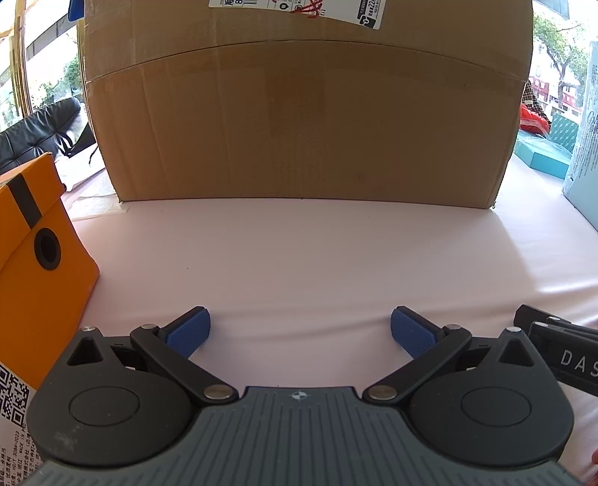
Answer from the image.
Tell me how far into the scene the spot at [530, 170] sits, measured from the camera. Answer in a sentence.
The spot at [530, 170] sits 37 centimetres from the camera.
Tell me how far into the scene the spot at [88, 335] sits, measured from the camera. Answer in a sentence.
The spot at [88, 335] sits 8 centimetres from the camera.
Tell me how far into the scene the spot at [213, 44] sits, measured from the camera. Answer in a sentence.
The spot at [213, 44] sits 16 centimetres from the camera.
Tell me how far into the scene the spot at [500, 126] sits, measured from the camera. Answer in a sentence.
The spot at [500, 126] sits 18 centimetres from the camera.
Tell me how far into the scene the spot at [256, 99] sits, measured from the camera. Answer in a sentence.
The spot at [256, 99] sits 19 centimetres from the camera.
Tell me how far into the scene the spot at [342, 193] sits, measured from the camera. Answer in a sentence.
The spot at [342, 193] sits 25 centimetres from the camera.
